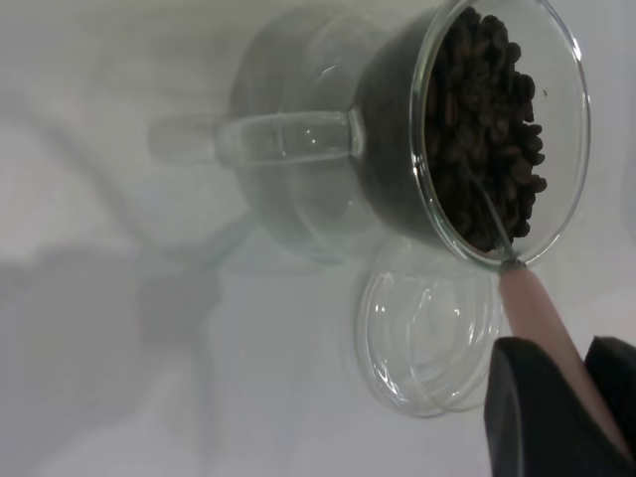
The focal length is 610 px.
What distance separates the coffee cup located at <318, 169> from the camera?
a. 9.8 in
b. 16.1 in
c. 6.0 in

a

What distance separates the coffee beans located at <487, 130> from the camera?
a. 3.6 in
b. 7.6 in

b

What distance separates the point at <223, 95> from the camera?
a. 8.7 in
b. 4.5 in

a

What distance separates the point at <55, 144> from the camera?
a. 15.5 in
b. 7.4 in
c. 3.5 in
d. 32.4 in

b

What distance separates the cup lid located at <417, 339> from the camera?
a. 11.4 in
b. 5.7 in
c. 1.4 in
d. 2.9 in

a

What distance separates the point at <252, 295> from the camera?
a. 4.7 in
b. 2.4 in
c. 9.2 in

c

